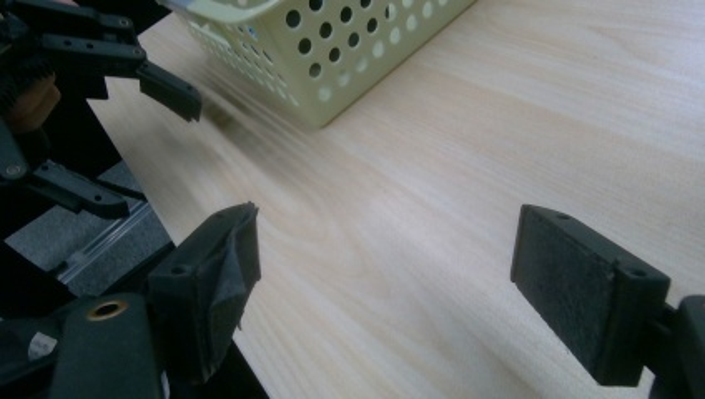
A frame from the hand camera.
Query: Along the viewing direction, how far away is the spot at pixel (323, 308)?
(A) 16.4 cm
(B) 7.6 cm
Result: A
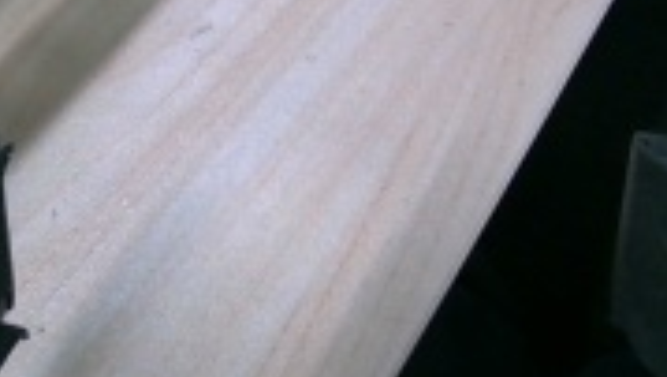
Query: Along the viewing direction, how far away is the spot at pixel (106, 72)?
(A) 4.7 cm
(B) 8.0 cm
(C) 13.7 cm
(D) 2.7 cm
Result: C
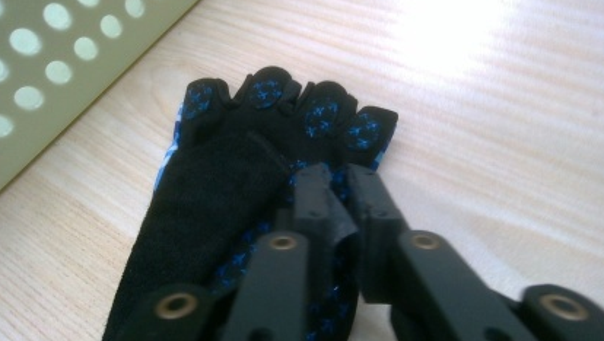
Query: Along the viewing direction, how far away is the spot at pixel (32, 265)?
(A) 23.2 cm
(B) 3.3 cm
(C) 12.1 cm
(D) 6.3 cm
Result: C
